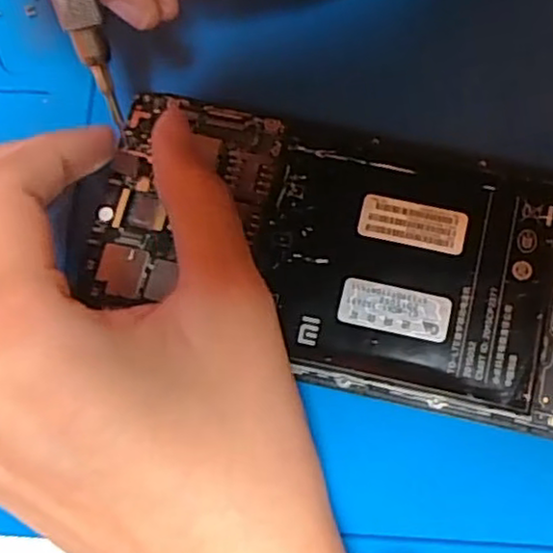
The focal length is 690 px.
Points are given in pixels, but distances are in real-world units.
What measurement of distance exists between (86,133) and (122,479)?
0.288ft

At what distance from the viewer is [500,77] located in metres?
0.204

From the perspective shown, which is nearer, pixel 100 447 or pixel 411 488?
pixel 100 447

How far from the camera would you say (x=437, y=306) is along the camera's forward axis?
189 millimetres

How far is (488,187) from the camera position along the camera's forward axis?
0.193 meters

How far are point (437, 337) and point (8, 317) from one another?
0.353 feet

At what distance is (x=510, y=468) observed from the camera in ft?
0.602

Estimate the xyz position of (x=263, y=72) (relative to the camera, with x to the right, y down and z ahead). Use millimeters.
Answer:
(-3, -64, 217)

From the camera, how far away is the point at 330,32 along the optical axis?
21.5cm

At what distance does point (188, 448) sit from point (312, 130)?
0.102 meters

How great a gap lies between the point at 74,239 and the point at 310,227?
67mm

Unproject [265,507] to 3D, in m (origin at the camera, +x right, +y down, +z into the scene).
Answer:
(-0.002, 0.048, 0.149)

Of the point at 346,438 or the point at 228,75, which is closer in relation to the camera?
the point at 346,438

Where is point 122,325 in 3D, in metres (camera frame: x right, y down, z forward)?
(-0.031, 0.010, 0.148)

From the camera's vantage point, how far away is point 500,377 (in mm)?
182

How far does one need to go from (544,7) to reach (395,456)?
141mm

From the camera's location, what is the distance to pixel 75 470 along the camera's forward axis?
0.466 ft

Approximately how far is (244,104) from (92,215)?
56mm

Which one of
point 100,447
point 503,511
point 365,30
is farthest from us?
point 365,30

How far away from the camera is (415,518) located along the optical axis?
0.604ft

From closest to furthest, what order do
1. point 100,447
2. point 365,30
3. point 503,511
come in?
1. point 100,447
2. point 503,511
3. point 365,30

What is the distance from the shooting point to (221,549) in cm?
14.6

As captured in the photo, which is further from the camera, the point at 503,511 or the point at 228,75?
the point at 228,75
